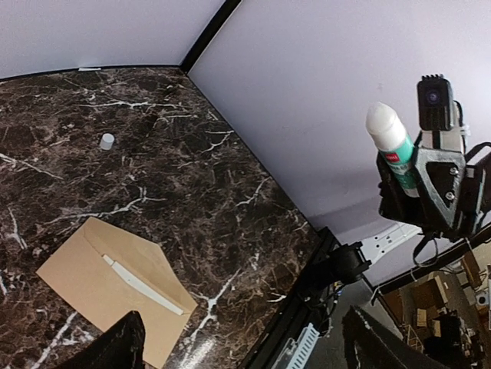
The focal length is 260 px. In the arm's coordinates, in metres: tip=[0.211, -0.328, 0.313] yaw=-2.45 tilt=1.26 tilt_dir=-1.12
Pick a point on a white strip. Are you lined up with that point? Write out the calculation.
White strip: pixel (126, 276)
Going straight down, the gripper lands at: (106, 353)
Error right in the picture: about 0.004 m
Error up in the picture: about 0.118 m
Picture right, in the arm's axes = (cos(yaw), sin(yaw)) = (cos(-2.45), sin(-2.45)) = (-0.770, -0.638)
Picture up, in the arm's axes = (-sin(yaw), cos(yaw)) = (0.638, -0.770)
Move = error right * picture right + error up * picture up = 0.004 * (-0.770, -0.638) + 0.118 * (0.638, -0.770) = (0.072, -0.093) m
Goal = tip + move = (0.211, -0.328) + (0.072, -0.093) = (0.283, -0.421) m
Length of the move = sqrt(0.072^2 + (-0.093)^2) = 0.118 m
Lined up (within 0.02 m)? 0.118 >= 0.02, so no
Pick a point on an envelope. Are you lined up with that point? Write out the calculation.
Envelope: pixel (108, 272)
Going straight down, the gripper lands at: (106, 353)
Error right in the picture: about -0.022 m
Error up in the picture: about 0.116 m
Picture right, in the arm's axes = (cos(yaw), sin(yaw)) = (cos(-2.45), sin(-2.45)) = (-0.770, -0.638)
Picture up, in the arm's axes = (-sin(yaw), cos(yaw)) = (0.638, -0.770)
Move = error right * picture right + error up * picture up = -0.022 * (-0.770, -0.638) + 0.116 * (0.638, -0.770) = (0.091, -0.075) m
Goal = tip + move = (0.211, -0.328) + (0.091, -0.075) = (0.302, -0.403) m
Length of the move = sqrt(0.091^2 + (-0.075)^2) = 0.118 m
Lined up (within 0.02 m)? 0.118 >= 0.02, so no
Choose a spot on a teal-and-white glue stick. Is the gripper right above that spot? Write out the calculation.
Teal-and-white glue stick: pixel (386, 128)
Going straight down, the gripper lands at: (106, 353)
Error right in the picture: about 0.048 m
Error up in the picture: about 0.090 m
Picture right, in the arm's axes = (cos(yaw), sin(yaw)) = (cos(-2.45), sin(-2.45)) = (-0.770, -0.638)
Picture up, in the arm's axes = (-sin(yaw), cos(yaw)) = (0.638, -0.770)
Move = error right * picture right + error up * picture up = 0.048 * (-0.770, -0.638) + 0.090 * (0.638, -0.770) = (0.020, -0.100) m
Goal = tip + move = (0.211, -0.328) + (0.020, -0.100) = (0.231, -0.428) m
Length of the move = sqrt(0.020^2 + (-0.100)^2) = 0.102 m
Lined up (within 0.02 m)? 0.102 >= 0.02, so no
